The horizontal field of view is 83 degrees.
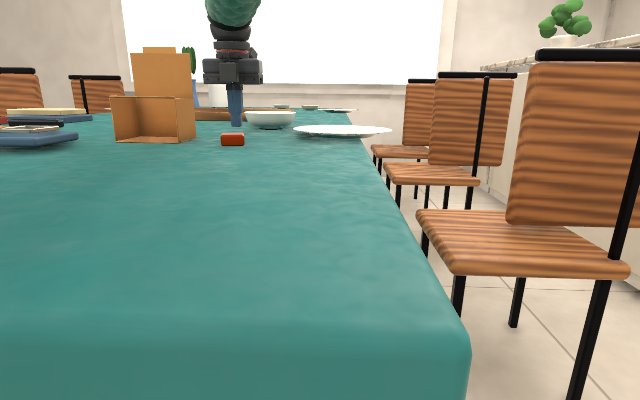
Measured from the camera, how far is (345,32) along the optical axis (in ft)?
11.826

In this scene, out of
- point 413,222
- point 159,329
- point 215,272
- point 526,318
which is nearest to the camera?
point 159,329

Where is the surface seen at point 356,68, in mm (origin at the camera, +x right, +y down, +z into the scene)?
(375, -1351, 3694)

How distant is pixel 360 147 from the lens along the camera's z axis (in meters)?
0.746

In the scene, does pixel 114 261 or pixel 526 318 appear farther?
pixel 526 318

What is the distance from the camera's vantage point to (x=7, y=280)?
0.204 metres

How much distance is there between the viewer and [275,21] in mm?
3604

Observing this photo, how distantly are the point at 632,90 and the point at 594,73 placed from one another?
0.119 metres

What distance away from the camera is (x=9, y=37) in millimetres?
3853

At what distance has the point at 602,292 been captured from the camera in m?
0.958

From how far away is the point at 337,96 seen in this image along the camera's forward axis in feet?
12.715

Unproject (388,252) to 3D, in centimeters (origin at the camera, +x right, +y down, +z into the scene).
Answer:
(4.7, 3.6, 24.7)

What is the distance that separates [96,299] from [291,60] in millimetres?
3820

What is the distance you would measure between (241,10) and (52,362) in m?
0.472

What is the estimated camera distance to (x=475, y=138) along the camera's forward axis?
2.013m

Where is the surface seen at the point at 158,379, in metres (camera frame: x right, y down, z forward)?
(-0.077, 0.086, 0.172)

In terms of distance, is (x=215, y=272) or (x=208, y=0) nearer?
(x=215, y=272)

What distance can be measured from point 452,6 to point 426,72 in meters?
0.655

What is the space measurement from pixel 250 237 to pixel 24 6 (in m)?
5.062

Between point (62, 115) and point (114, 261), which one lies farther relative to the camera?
point (62, 115)

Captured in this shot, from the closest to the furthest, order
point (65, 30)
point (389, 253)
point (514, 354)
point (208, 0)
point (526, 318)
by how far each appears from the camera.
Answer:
point (389, 253) < point (208, 0) < point (514, 354) < point (526, 318) < point (65, 30)

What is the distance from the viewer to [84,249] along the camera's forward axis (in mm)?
246

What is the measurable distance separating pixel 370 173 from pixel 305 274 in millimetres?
304
